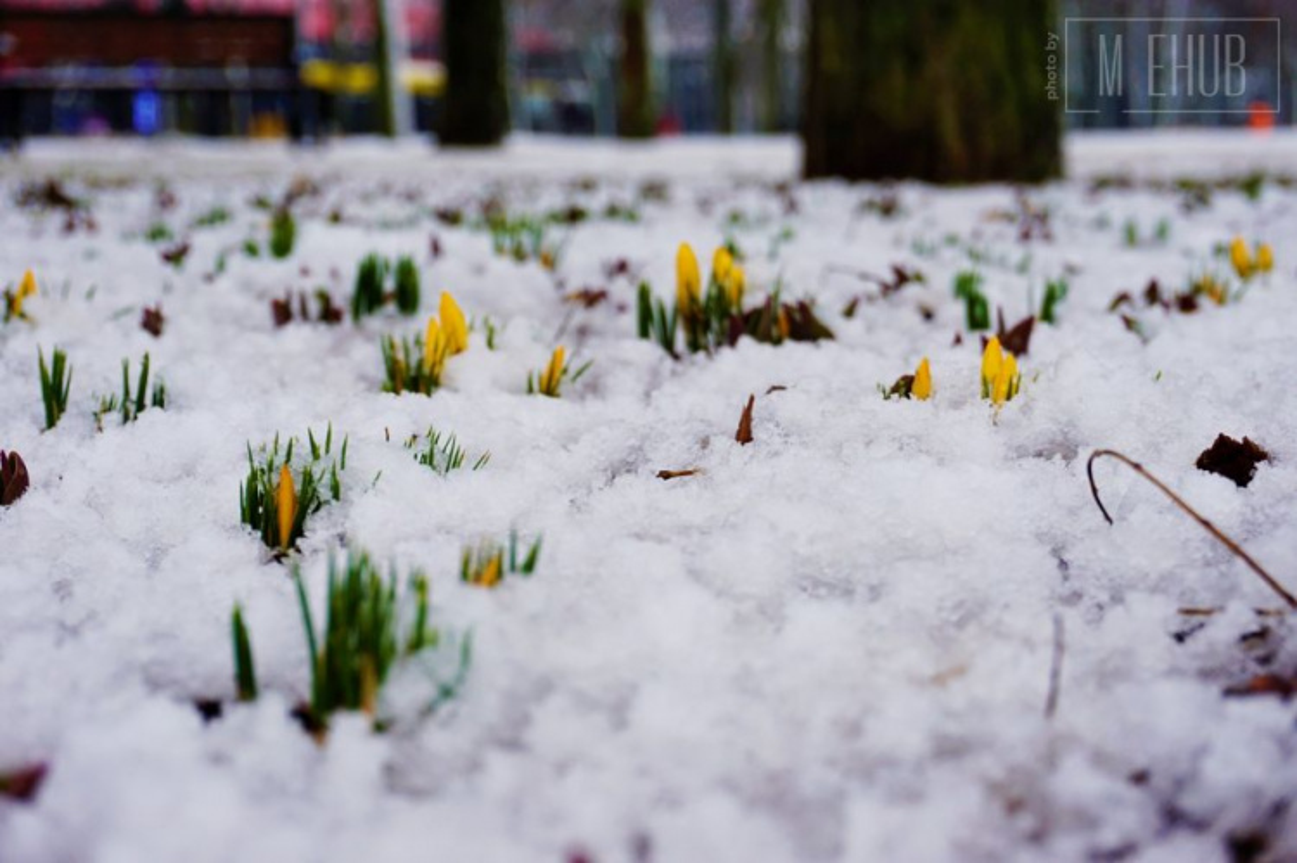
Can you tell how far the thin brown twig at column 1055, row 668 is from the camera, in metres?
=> around 0.640 metres
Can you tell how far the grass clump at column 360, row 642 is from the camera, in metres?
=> around 0.649 metres
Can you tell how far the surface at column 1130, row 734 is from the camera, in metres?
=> around 0.636 metres
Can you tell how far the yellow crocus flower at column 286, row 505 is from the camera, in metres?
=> around 0.768 metres
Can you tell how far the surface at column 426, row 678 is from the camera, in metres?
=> around 0.659 metres
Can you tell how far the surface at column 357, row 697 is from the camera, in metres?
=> around 0.642 metres
